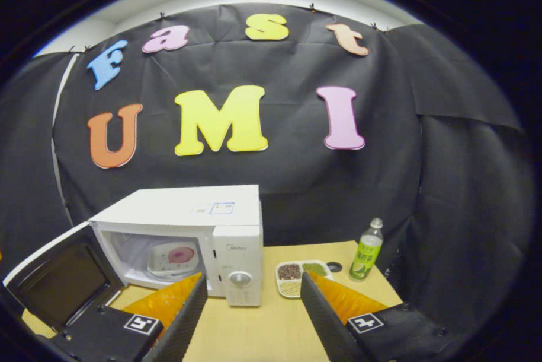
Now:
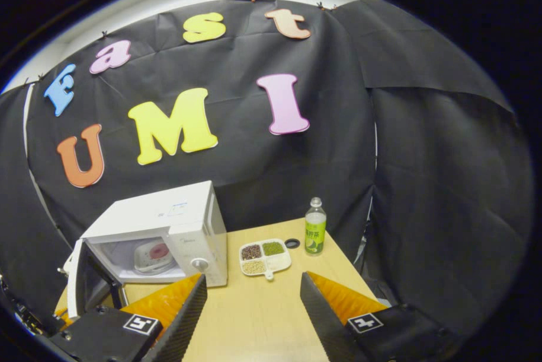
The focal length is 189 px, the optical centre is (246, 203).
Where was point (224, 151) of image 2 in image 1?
[272, 156]
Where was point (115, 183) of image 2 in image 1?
[143, 170]
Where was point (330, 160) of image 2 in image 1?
[377, 183]
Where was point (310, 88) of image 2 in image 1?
[367, 106]
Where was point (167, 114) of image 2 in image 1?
[218, 107]
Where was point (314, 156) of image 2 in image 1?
[362, 177]
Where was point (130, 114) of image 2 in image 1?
[176, 100]
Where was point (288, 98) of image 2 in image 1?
[346, 113]
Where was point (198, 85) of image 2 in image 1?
[255, 83]
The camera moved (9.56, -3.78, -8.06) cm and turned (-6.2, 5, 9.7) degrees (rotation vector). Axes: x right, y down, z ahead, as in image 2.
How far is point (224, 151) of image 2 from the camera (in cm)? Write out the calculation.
Same point in image 1: (272, 156)
Lens distortion: too large to triangulate
Depth: about 75.0 cm
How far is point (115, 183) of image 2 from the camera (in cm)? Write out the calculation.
Same point in image 1: (143, 170)
Lens distortion: too large to triangulate
Depth: about 72.7 cm
